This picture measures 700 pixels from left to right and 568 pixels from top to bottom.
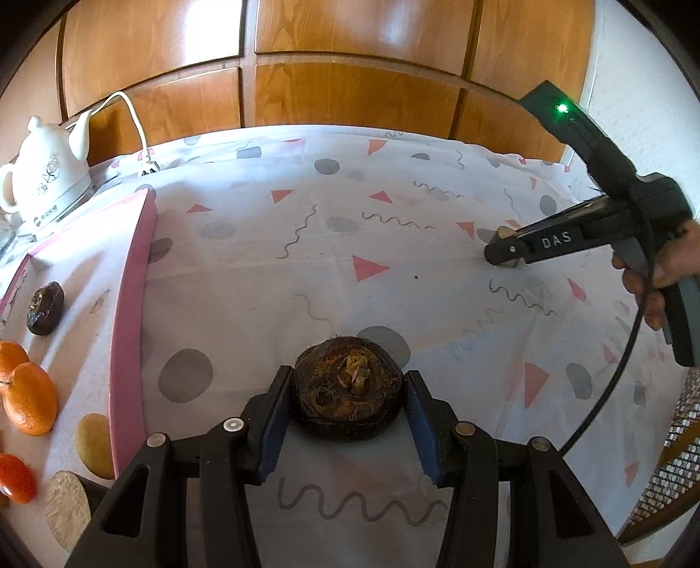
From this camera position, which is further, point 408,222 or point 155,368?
point 408,222

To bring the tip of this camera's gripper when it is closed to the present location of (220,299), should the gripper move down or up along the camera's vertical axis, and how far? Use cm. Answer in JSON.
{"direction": "up", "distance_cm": 3.8}

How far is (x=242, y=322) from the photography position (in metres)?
0.14

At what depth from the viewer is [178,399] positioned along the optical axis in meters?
0.10

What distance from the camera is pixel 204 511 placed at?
39mm

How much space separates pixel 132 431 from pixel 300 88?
0.48m

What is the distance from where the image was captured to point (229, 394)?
4.44 inches

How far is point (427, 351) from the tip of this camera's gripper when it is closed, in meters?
0.05

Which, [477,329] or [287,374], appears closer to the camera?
[287,374]

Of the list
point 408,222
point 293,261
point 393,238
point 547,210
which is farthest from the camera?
point 547,210

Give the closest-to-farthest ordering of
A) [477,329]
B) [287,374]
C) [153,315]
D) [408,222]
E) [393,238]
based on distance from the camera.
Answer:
[287,374]
[153,315]
[477,329]
[393,238]
[408,222]

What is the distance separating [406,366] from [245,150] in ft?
1.00

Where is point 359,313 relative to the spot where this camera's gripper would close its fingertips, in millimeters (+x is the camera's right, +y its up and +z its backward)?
(7, 29, -27)

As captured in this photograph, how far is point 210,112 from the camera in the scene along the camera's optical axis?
31.9 centimetres

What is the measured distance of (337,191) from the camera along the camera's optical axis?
0.887 ft

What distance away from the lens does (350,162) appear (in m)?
0.31

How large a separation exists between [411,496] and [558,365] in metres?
0.14

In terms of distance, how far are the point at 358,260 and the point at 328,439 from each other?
12.7cm

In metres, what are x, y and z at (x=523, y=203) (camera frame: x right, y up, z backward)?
(0.245, 0.141, -0.299)

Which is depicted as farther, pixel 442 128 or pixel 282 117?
pixel 442 128

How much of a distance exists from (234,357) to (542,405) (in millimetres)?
176

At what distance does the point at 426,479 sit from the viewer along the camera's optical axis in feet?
0.31

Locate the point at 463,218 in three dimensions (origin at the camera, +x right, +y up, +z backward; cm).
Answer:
(12.6, 9.4, -26.5)

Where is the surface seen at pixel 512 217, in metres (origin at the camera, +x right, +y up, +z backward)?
(0.218, 0.114, -0.294)

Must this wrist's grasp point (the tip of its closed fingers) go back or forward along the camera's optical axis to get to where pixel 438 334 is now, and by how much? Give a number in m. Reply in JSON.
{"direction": "forward", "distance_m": 0.023}

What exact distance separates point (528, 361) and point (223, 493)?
17.5 cm

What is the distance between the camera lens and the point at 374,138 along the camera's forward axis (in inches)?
12.19
